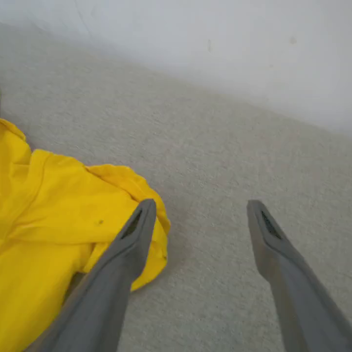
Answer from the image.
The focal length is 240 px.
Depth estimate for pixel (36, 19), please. approximately 0.537 metres
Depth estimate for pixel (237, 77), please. approximately 0.407 metres
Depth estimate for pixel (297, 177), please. approximately 0.248 metres
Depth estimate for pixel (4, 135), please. approximately 0.251 metres
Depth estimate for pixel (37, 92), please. approximately 0.309 metres
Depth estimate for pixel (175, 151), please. approximately 0.262 metres
